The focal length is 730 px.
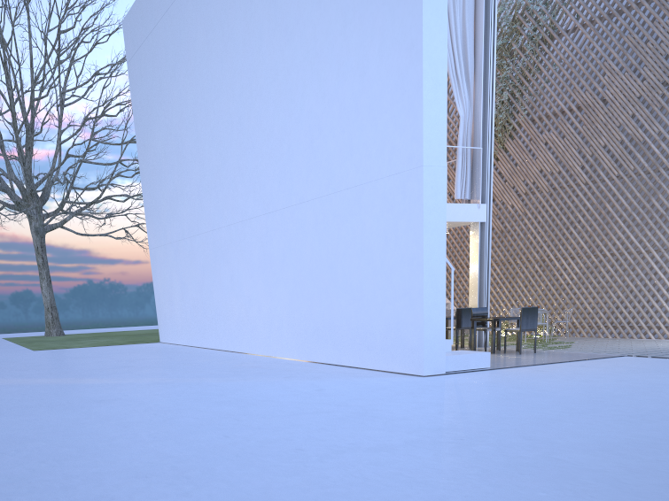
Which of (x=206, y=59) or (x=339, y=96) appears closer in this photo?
(x=339, y=96)

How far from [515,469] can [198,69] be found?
7892 millimetres

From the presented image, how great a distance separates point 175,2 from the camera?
10118 millimetres

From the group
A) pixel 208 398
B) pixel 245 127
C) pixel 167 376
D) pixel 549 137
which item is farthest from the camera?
pixel 549 137

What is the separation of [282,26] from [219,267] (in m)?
2.86

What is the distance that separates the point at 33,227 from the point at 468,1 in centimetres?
1193

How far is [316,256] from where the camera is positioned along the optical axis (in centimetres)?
699

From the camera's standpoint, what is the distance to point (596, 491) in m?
2.08

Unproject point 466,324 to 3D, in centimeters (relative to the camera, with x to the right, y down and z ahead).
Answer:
(135, 71, 780)

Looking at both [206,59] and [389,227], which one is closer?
[389,227]

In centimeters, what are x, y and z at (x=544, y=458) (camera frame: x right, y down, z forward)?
(76, 70, 256)

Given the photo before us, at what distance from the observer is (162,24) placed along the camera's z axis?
1066cm

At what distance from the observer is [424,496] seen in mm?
2115

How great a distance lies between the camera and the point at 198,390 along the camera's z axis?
518 cm

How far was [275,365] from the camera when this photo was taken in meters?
7.02

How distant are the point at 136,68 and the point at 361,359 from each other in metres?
7.18

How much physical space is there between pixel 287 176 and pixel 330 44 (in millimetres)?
1232

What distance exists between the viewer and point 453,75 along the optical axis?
8109 mm

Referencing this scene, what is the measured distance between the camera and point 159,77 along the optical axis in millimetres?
10982

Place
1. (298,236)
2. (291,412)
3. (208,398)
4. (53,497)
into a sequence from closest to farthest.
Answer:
1. (53,497)
2. (291,412)
3. (208,398)
4. (298,236)

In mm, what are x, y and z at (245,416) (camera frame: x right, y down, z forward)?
(-475, 825, 3885)

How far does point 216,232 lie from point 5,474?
6.75 metres
